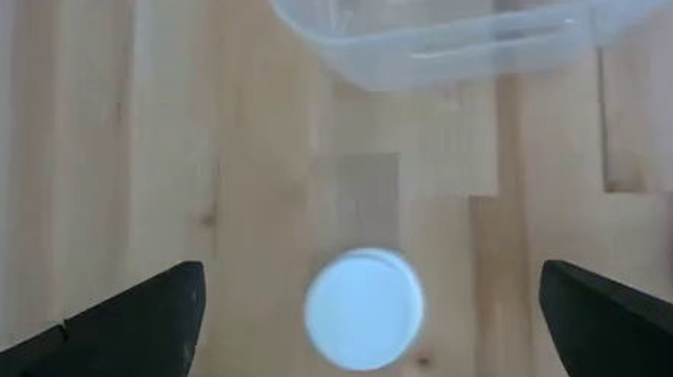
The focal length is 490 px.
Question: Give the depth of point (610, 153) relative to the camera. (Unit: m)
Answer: 0.209

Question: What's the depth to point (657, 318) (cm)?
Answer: 7.5

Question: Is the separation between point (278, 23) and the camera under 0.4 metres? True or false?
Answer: true

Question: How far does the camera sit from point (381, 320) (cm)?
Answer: 15.0

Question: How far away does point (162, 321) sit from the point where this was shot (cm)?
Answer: 8.4

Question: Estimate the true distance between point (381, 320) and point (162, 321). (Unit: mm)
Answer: 81

